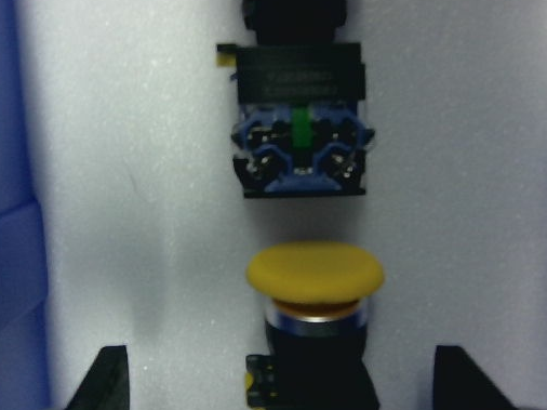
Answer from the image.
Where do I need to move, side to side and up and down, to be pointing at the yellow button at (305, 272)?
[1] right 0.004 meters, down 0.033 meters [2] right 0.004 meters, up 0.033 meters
2

